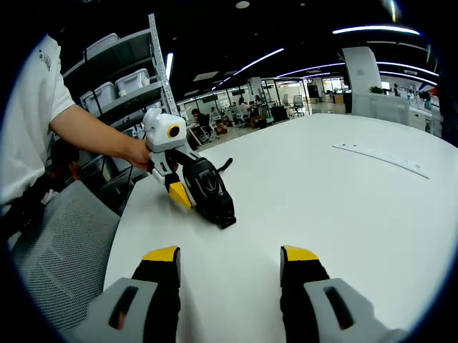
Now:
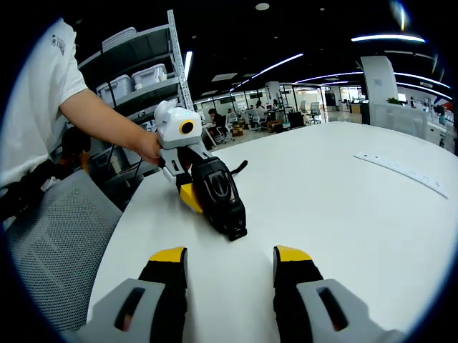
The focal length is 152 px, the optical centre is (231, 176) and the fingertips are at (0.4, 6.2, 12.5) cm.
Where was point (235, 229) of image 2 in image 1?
[225, 218]
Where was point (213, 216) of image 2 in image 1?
[205, 208]
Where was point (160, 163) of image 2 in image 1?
[149, 167]
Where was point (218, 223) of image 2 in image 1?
[210, 214]
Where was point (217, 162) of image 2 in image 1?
[205, 162]
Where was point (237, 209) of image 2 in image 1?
[225, 200]
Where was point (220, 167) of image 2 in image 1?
[208, 166]
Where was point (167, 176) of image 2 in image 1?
[157, 177]
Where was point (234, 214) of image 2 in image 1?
[223, 205]
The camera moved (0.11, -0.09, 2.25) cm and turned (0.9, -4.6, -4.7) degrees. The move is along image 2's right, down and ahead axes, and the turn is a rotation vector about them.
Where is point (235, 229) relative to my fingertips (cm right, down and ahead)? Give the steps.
Same point in image 1: (225, 218)
Lens distortion: small
With the camera's turn undone = (225, 218) rotated by (-0.9, 4.6, 4.7) degrees = (234, 220)
Parallax in y = 220 - 229 = -9 px, too small to triangulate
Estimated depth: about 16.5 cm
Right of the camera: about 0.4 cm
Down from the camera: about 6.0 cm
Offset = (right, down, depth) - fingertips = (0.4, 6.0, 16.5) - (0.4, 6.2, 12.5) = (0.0, -0.2, 4.0) cm
Would closing now pinch that exact spot? no
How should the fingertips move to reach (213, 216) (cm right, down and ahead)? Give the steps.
Same point in image 1: (205, 208)
Lens distortion: small
With the camera's turn undone = (205, 208) rotated by (-0.9, 4.6, 4.7) degrees = (215, 208)
Parallax in y = 208 - 216 = -8 px, too small to triangulate
Estimated depth: about 16.9 cm
Right of the camera = (x - centre x) * depth / focal length = (213 - 231) * 16.9 / 152 = -2.0 cm
Down from the camera = (y - centre y) * depth / focal length = (216 - 176) * 16.9 / 152 = 4.4 cm
Offset = (right, down, depth) - fingertips = (-2.0, 4.4, 16.9) - (0.4, 6.2, 12.5) = (-2.4, -1.8, 4.4) cm
Would closing now pinch that exact spot? no
